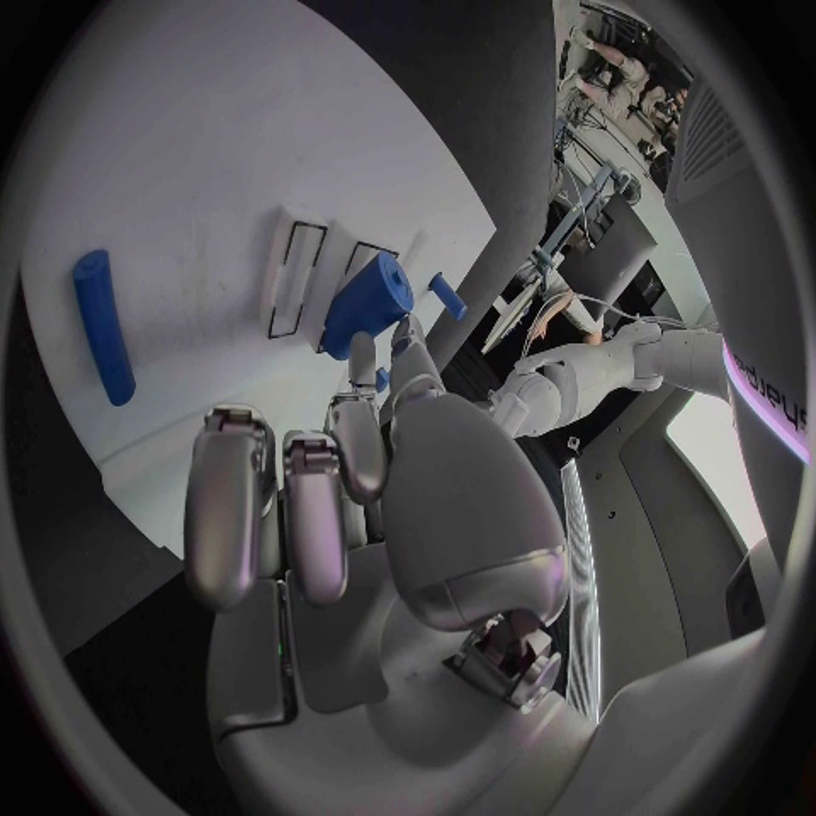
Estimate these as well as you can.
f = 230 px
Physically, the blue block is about 66 millimeters in length.
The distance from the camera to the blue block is 120 millimeters.
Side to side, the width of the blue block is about 30 millimeters.
